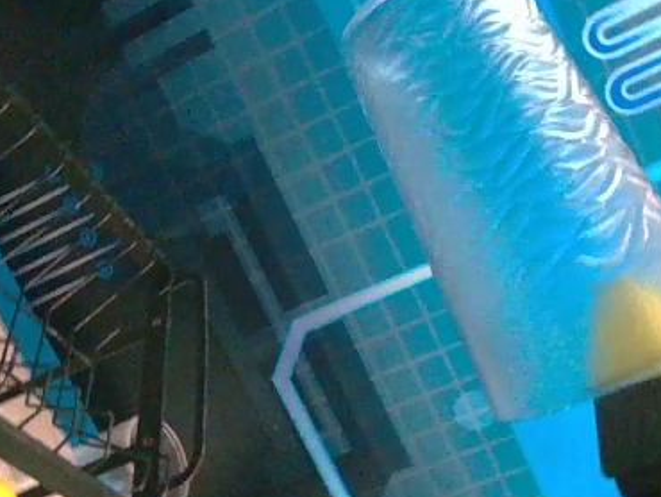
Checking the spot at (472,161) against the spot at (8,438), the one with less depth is the spot at (472,161).
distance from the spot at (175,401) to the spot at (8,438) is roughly 455 mm
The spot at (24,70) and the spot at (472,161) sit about 623 mm from each other.
